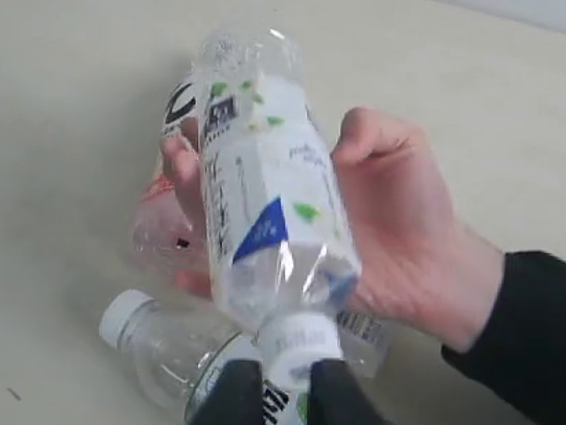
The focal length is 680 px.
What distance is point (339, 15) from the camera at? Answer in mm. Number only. 661
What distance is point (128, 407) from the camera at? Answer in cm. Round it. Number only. 46
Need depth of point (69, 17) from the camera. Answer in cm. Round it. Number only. 67
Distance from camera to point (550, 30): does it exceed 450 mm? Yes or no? yes
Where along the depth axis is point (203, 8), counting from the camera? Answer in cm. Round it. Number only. 67
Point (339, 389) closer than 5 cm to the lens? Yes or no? no
